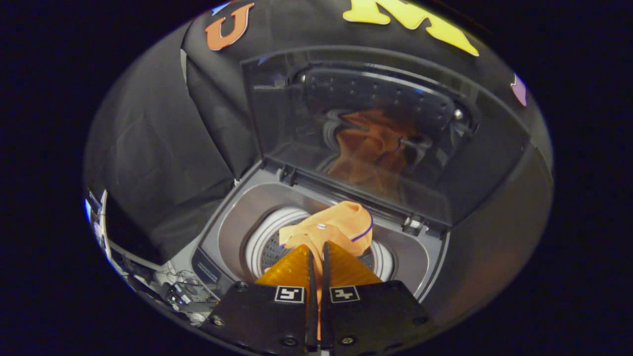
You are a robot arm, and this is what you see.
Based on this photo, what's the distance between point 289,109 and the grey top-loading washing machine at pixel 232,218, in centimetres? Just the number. 20.9
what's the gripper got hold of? an orange piece of cloth
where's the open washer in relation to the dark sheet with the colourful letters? the open washer is in front of the dark sheet, with the letters above its raised lid.
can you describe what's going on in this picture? a fisheye view looks down past a gripper at a small grey top-loading washer with its see-through lid up. an orange piece of cloth is over the open tub and shows up as a reflection in the lid. behind it is a dark backdrop with colourful letters on it, and the edges of the picture are black.
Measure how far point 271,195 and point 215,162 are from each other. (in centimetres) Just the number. 84.3
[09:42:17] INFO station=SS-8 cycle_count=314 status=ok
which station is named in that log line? the log line names station SS-8.
